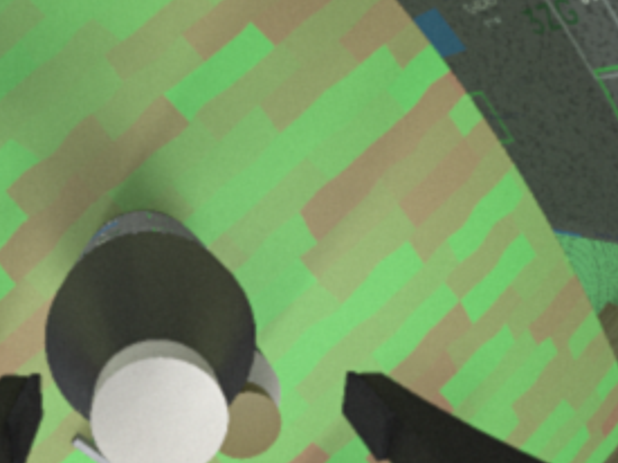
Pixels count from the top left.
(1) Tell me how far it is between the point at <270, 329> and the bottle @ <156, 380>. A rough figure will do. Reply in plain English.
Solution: About 21 centimetres.
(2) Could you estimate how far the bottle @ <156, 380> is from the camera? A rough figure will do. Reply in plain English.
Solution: 11 centimetres, roughly.
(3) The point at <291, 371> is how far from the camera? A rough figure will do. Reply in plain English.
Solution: The point at <291, 371> sits about 33 centimetres away.
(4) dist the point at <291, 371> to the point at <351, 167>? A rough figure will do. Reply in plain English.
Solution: It's about 12 centimetres.
